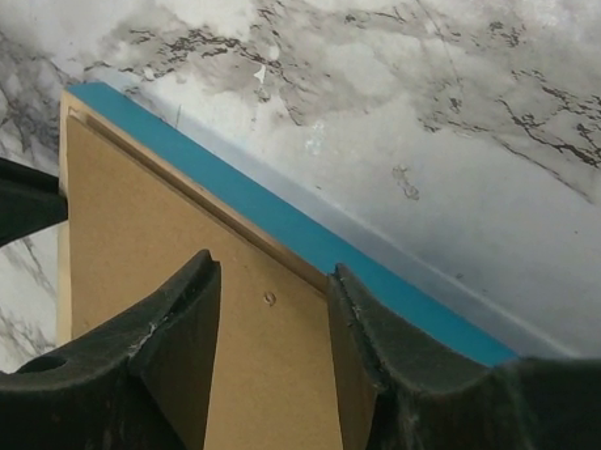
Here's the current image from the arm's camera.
Is the backing board located at (269, 288) out past 0.1 meters from the camera? True or false?
True.

Looking from the camera, how much further away is the surface at (17, 169) than the surface at (290, 17)?
~0.072 meters.

what depth is the surface at (228, 100) at
~0.185 meters.

What distance separates the surface at (244, 376) from the camera?
~0.194 meters.

What's the range from the camera to the surface at (29, 103)?
~0.272 meters.

Depth estimate for the surface at (241, 394), please.
~0.199 meters.

Tell me the distance from the viewpoint to the surface at (572, 158).
~0.125 meters.

